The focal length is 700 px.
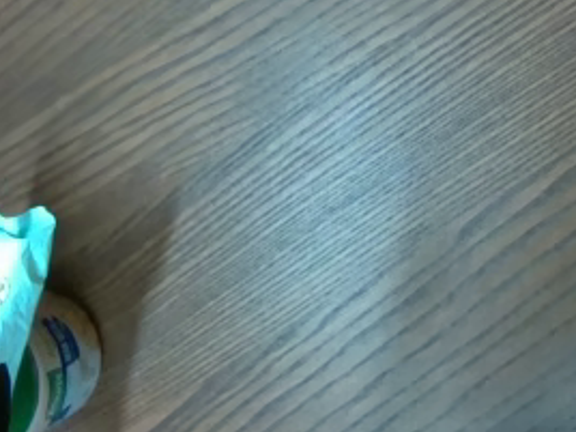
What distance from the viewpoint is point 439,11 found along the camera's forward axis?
1.073 feet

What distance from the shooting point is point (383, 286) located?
338mm

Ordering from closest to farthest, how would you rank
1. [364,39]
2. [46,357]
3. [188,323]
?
[46,357] < [364,39] < [188,323]

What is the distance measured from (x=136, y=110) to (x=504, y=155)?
18.6cm

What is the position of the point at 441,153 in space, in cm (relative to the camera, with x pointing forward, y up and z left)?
(32.9, 3.0, -7.4)

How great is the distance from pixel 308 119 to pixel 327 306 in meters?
0.092

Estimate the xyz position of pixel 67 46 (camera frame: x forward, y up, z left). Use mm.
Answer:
(369, 90, 115)

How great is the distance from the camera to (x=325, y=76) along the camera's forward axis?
340 millimetres

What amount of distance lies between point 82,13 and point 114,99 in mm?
50

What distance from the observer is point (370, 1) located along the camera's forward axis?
1.096ft

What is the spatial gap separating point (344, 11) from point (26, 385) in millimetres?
218

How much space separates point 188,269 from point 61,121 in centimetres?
10.3

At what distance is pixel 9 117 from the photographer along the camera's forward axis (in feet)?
1.238

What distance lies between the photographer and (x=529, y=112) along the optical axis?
0.320 m

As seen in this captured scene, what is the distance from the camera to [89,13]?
1.201 feet

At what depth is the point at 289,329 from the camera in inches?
13.73

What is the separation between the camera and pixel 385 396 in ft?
1.114

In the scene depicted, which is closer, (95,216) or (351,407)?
(351,407)

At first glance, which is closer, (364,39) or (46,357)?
(46,357)

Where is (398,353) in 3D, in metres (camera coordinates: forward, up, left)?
(0.337, -0.065, -0.054)

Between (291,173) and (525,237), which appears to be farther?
(291,173)

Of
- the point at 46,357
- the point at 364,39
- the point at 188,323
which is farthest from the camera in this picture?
the point at 188,323

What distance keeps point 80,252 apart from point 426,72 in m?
0.198
